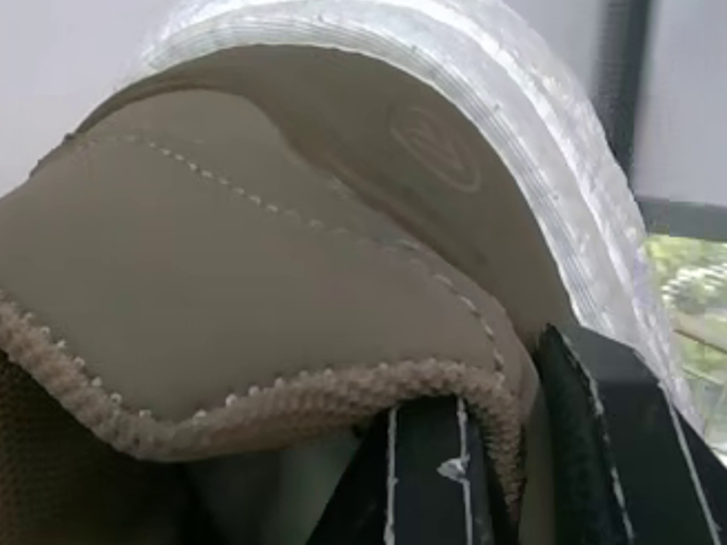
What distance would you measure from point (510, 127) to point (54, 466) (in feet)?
0.247

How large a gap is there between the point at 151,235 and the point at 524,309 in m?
0.048

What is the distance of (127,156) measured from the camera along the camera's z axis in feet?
0.320

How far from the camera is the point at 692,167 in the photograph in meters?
0.613

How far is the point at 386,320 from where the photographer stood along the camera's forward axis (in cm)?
8.0

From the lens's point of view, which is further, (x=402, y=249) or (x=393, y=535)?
(x=402, y=249)

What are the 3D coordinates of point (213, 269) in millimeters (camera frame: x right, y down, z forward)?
(-14, 0, 80)

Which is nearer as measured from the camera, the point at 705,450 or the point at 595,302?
the point at 705,450

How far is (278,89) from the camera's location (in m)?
0.121

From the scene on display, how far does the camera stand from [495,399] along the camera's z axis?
0.078m

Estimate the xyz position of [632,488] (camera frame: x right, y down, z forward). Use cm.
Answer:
(2.1, 1.7, 6.6)

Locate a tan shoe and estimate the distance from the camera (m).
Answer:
(289, 251), 0.085 m

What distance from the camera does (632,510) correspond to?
6.5 cm

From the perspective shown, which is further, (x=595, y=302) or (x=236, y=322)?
(x=595, y=302)

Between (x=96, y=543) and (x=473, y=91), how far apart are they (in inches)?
3.02

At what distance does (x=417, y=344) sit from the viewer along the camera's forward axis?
0.078 m

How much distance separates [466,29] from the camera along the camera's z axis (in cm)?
13.5

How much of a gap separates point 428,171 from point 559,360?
3.6 cm
